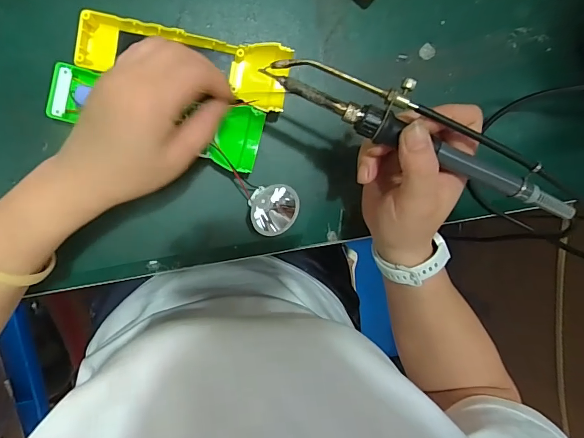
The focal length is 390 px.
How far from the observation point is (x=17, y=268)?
0.774 feet

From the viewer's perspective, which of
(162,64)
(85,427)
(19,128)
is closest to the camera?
(85,427)

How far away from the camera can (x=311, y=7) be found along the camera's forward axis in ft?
1.072

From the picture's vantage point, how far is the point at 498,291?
0.773m

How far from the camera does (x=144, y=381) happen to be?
0.733 feet

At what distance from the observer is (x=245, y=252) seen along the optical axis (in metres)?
0.347

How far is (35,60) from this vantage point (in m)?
0.292

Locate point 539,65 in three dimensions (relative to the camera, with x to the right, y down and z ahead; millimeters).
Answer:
(234, -146, 378)

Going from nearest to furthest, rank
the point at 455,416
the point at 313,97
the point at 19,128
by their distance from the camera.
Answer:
1. the point at 313,97
2. the point at 19,128
3. the point at 455,416

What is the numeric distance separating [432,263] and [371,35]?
0.201m

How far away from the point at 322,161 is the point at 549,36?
0.241 m

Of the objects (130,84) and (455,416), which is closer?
(130,84)

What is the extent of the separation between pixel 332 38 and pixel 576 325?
2.319 feet

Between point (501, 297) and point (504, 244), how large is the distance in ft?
0.375

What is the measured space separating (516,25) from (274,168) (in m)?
0.259

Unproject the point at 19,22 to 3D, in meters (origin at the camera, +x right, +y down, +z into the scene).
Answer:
(-0.213, -0.154, 0.288)

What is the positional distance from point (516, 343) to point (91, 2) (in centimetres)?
85.5

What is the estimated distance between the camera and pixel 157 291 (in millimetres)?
411

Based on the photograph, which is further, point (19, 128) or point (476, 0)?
point (476, 0)

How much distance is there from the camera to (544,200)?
25.6cm

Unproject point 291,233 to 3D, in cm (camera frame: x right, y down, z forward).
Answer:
(-0.1, 1.2, 34.9)

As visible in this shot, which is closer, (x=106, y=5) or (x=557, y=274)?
(x=106, y=5)

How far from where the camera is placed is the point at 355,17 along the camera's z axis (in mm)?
334
